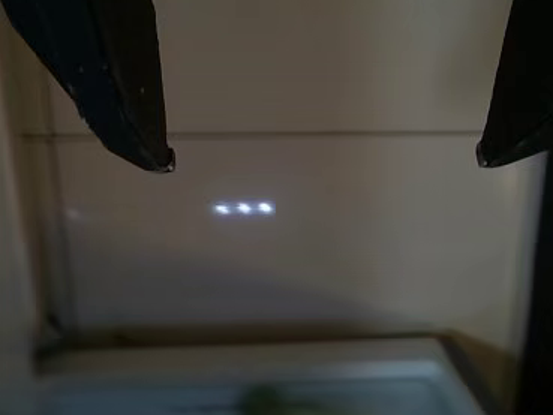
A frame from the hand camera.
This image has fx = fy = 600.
Q1. Depth to the spot at pixel column 519, row 232, please.
A1. 721 mm

Q2. Give the 3D distance separating the spot at pixel column 492, row 294 and the spot at pixel column 519, row 232.
A2. 85 mm

Q3. Depth reading at the spot at pixel column 41, row 47?
A3. 77 mm

Q4. the depth at the spot at pixel column 93, row 120?
A4. 90 mm

